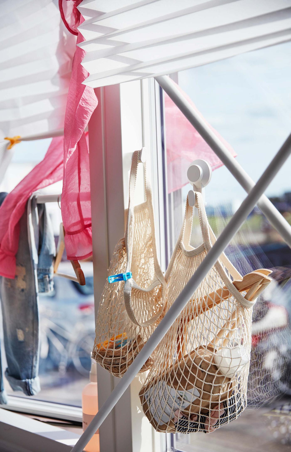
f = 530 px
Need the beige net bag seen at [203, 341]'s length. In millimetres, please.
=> It's about 561 mm long.
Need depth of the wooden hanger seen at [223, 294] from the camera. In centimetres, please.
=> Looks like 125.6 cm.
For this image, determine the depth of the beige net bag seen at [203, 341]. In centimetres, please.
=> 125.7 cm or so.
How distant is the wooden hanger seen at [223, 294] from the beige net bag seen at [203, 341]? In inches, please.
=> 4.9 in
